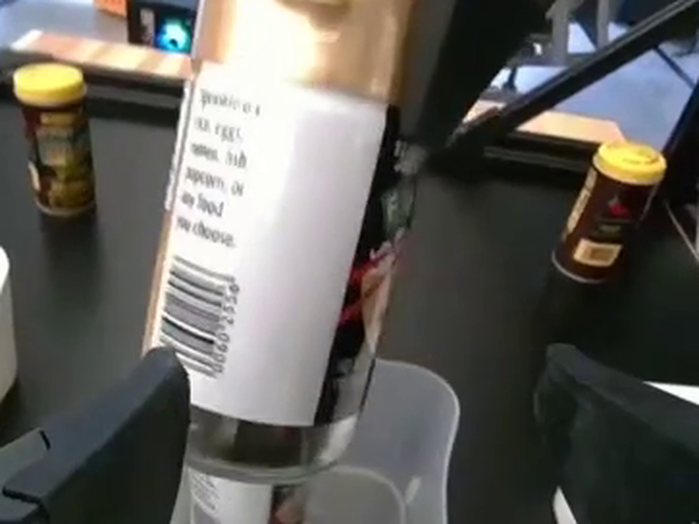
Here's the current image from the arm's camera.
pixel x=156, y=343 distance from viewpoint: 13.7 cm.
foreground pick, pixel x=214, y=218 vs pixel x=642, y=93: Pixel x=214, y=218.
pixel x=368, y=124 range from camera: 12.3 cm.
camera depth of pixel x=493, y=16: 11.7 cm.
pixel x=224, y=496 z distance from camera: 25.2 cm.
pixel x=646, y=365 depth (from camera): 47.2 cm.
